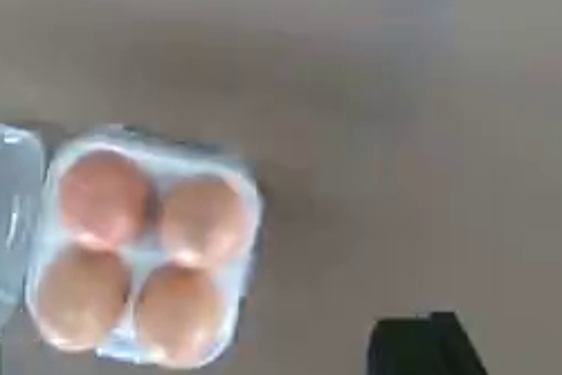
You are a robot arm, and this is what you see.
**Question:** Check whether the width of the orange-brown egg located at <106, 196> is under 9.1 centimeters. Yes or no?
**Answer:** yes

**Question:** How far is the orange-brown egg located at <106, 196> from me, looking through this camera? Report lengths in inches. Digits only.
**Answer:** 15.2

